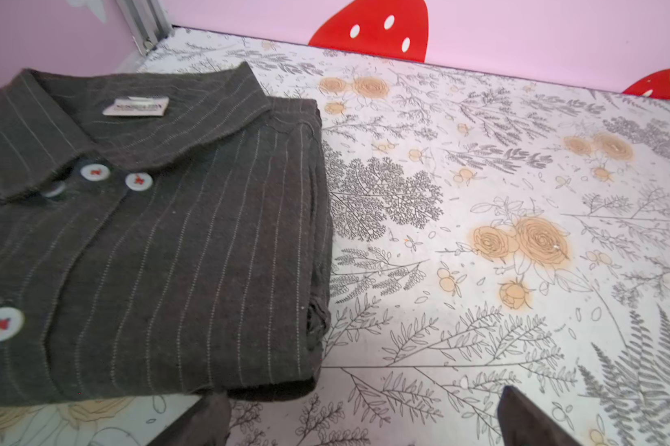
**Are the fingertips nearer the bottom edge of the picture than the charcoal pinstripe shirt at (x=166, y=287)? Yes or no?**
Yes.

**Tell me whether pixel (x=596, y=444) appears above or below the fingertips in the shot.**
Pixel (x=596, y=444) appears below the fingertips in the shot.

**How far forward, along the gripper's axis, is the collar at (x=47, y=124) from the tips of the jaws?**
It's 11.4cm.

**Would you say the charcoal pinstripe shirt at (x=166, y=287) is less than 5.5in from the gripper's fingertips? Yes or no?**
yes

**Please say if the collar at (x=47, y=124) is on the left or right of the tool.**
Left, that's it.

